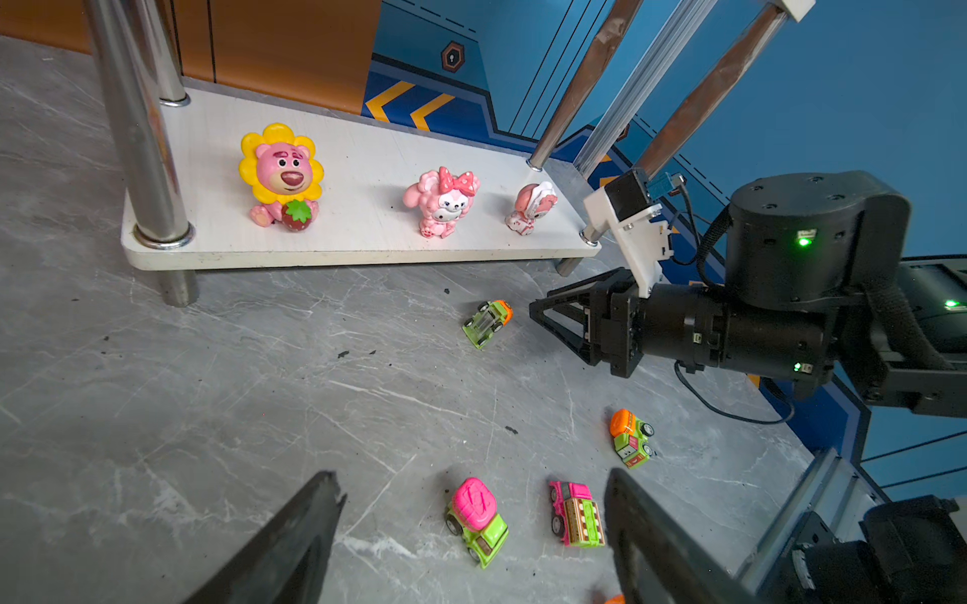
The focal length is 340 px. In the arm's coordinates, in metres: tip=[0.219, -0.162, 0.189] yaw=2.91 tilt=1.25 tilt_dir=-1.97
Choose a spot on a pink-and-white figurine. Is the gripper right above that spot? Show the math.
Pink-and-white figurine: pixel (535, 198)
Going straight down, the gripper lands at: (344, 571)
Error right in the picture ≈ 0.115 m
Error up in the picture ≈ 0.302 m
Picture right, in the arm's axes = (cos(yaw), sin(yaw)) = (cos(2.91), sin(2.91)) = (-0.973, 0.230)
Picture up, in the arm's axes = (-sin(yaw), cos(yaw)) = (-0.230, -0.973)
Move = error right × picture right + error up × picture up = 0.115 × (-0.973, 0.230) + 0.302 × (-0.230, -0.973) = (-0.181, -0.267) m
Target = tip + move = (0.219, -0.162) + (-0.181, -0.267) = (0.038, -0.429) m
Distance to move = √((-0.181)² + (-0.267)²) = 0.323 m
Lined up (within 0.02 m)? 0.323 ≥ 0.02, so no
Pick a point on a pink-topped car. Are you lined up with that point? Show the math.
Pink-topped car: pixel (575, 523)
Going straight down, the gripper lands at: (344, 571)
Error right in the picture ≈ 0.167 m
Error up in the picture ≈ 0.030 m
Picture right, in the arm's axes = (cos(yaw), sin(yaw)) = (cos(2.91), sin(2.91)) = (-0.973, 0.230)
Picture up, in the arm's axes = (-sin(yaw), cos(yaw)) = (-0.230, -0.973)
Move = error right × picture right + error up × picture up = 0.167 × (-0.973, 0.230) + 0.030 × (-0.230, -0.973) = (-0.169, 0.009) m
Target = tip + move = (0.219, -0.162) + (-0.169, 0.009) = (0.050, -0.153) m
Distance to move = √((-0.169)² + 0.009²) = 0.169 m
Lined up (within 0.02 m)? 0.169 ≥ 0.02, so no
